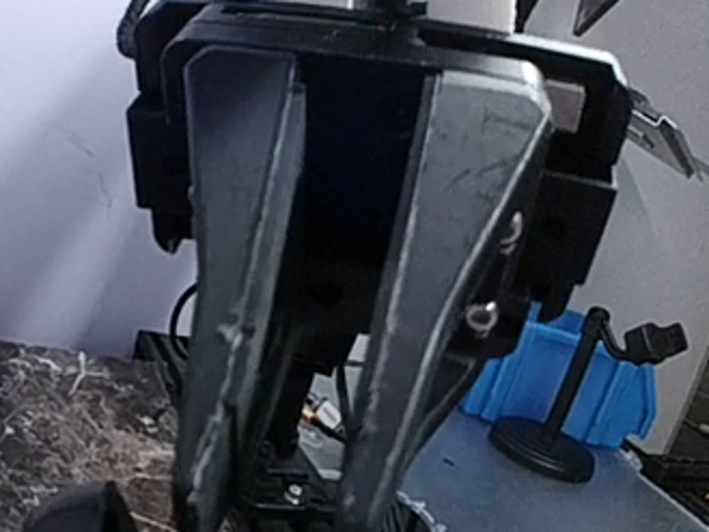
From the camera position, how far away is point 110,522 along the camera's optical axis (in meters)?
0.08

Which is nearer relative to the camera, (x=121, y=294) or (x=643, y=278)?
(x=121, y=294)

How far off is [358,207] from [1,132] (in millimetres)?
543

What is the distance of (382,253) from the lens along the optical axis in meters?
0.16

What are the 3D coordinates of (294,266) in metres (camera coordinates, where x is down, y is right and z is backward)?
(0.000, -0.012, -0.142)

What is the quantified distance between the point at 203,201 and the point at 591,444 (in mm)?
759

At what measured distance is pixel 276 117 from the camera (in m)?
0.12

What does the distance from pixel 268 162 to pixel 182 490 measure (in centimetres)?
5.1

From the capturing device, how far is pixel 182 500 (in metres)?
0.09

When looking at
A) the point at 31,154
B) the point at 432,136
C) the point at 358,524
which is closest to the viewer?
the point at 358,524

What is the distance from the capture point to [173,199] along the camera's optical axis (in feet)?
0.54

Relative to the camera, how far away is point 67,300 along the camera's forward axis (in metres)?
0.65

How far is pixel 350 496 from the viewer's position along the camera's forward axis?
89mm

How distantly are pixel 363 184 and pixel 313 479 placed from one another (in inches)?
14.77

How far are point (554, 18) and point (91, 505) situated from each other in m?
0.96

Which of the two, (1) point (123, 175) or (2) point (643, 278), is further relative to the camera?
(2) point (643, 278)

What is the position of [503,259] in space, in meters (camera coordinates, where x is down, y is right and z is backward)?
(-0.002, 0.029, -0.141)

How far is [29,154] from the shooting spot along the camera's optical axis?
0.60m

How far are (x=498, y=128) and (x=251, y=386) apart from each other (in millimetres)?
57

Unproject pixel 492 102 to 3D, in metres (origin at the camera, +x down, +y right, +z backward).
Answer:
(-0.027, 0.023, -0.119)

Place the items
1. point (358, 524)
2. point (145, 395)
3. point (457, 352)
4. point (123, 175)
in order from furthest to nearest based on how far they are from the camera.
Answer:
point (123, 175)
point (145, 395)
point (457, 352)
point (358, 524)

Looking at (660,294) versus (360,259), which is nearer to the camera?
(360,259)

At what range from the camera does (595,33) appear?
1.06 meters
